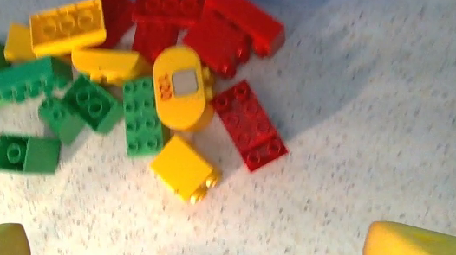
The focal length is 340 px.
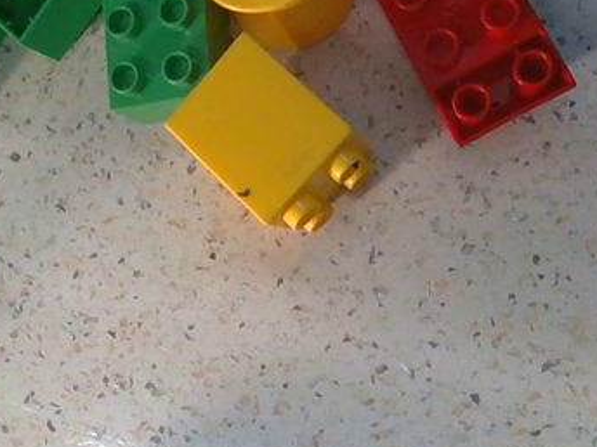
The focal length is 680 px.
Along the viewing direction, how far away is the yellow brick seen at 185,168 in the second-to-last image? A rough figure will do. 24 cm
